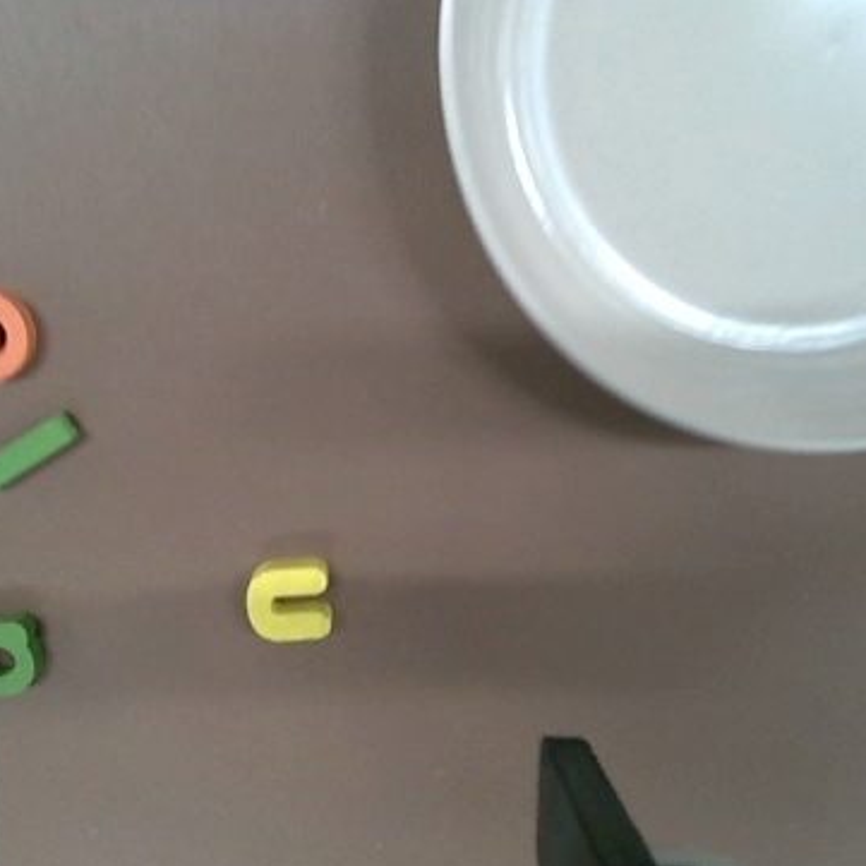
- Should the jaws be shifted right to match up with the empty beige plate seen at [785, 130]? (Y/N)
- Y
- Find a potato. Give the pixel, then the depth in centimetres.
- This image doesn't seem to have a potato in it.
